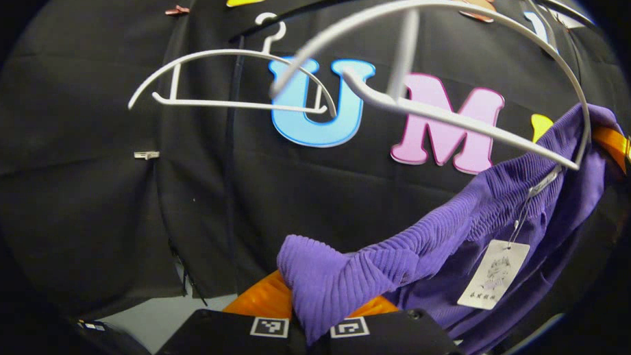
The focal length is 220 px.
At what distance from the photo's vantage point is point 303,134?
0.605m

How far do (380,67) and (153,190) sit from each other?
3.240 feet

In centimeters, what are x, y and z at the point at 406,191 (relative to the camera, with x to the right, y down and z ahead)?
(25.5, 4.9, 57.7)

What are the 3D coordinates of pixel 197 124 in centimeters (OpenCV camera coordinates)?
(-45.3, -22.3, 73.0)

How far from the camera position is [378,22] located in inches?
18.62

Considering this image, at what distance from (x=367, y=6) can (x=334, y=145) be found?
20.39 inches

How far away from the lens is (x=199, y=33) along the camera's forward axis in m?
0.613

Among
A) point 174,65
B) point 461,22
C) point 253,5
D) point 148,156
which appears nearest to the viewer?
point 174,65

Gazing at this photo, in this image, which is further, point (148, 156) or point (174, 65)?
point (148, 156)

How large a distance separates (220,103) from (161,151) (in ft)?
2.246

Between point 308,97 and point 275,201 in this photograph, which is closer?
point 308,97

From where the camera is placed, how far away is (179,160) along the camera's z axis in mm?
779

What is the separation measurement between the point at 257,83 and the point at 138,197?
0.700 meters

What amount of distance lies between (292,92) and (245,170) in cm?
33.1

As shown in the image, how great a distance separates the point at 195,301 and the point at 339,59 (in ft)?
4.598

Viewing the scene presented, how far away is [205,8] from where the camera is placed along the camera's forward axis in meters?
0.572

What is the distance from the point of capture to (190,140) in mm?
747

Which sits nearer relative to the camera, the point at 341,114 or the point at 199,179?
the point at 341,114

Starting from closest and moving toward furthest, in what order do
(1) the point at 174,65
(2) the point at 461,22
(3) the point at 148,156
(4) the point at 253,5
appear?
1. (1) the point at 174,65
2. (2) the point at 461,22
3. (4) the point at 253,5
4. (3) the point at 148,156

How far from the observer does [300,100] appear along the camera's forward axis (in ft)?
1.934

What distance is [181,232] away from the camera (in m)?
0.847

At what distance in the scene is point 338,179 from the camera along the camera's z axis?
62.0 centimetres

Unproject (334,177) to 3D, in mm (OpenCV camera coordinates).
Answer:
(55, 2, 622)
